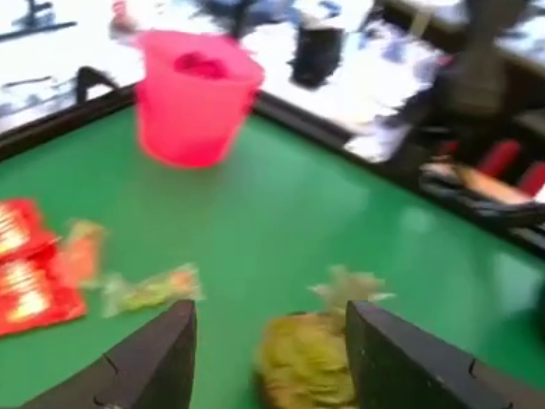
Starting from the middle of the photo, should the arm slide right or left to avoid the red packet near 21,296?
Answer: right
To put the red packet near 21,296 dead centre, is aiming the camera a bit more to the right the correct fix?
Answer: no
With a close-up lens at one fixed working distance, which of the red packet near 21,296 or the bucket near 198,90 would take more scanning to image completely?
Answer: the bucket
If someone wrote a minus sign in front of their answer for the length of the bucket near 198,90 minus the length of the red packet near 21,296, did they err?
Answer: yes
